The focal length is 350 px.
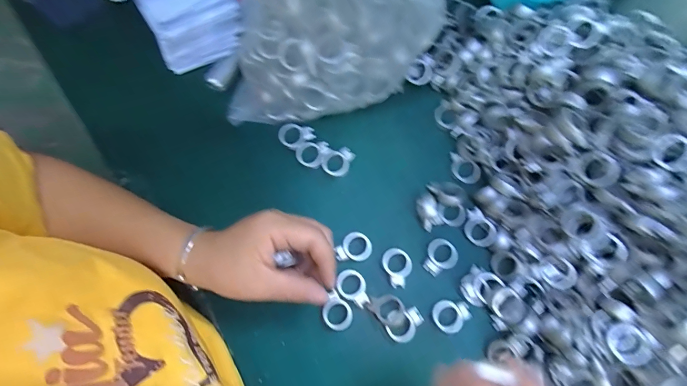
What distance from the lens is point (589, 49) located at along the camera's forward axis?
0.316 metres

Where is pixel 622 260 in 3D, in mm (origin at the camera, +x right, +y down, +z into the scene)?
(219, 53, 276)

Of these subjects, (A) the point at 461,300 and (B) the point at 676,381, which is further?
(A) the point at 461,300

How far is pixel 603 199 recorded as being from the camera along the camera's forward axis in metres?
0.290

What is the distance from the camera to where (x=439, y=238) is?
13.33 inches

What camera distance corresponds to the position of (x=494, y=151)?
34.1 cm

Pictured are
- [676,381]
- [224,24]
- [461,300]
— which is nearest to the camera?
[676,381]

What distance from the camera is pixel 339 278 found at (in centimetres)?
32.7

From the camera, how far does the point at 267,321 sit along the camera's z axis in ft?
1.075

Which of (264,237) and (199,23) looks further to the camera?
(199,23)

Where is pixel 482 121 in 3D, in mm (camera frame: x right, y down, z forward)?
(137, -70, 346)

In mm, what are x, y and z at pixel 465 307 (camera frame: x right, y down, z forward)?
(112, 106, 324)

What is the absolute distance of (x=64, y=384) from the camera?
179 mm

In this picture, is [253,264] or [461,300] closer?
[253,264]

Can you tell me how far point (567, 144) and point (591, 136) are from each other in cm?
1.7

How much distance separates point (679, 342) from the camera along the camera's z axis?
23.0 centimetres

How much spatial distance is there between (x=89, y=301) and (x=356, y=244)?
0.209 metres

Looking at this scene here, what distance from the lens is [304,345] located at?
1.046 ft

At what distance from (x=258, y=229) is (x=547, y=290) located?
0.847 feet

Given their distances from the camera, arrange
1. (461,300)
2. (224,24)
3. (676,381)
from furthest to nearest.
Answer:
(224,24) > (461,300) > (676,381)

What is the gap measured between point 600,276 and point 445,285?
4.84 inches

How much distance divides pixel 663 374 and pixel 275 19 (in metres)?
0.394

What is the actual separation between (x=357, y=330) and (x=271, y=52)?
10.11 inches
